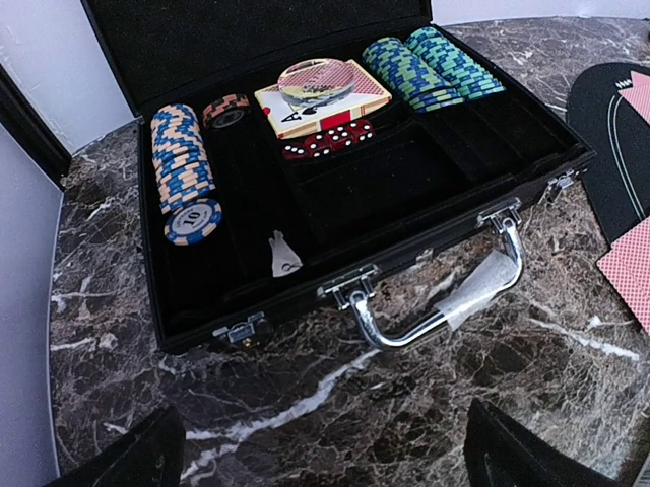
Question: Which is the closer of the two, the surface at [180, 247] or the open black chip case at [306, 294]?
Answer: the open black chip case at [306, 294]

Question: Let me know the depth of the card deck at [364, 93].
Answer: around 24 cm

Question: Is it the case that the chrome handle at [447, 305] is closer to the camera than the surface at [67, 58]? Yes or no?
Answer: yes

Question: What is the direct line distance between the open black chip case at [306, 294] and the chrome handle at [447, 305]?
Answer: around 7 cm

